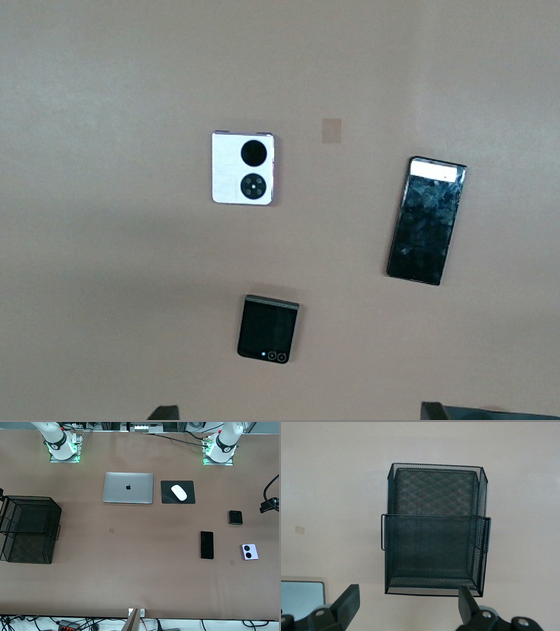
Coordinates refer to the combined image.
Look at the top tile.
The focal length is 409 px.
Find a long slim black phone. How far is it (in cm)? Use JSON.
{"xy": [427, 221], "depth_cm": 52.4}
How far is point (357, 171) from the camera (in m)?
0.51
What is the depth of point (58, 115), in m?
0.50
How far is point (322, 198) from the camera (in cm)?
52.1
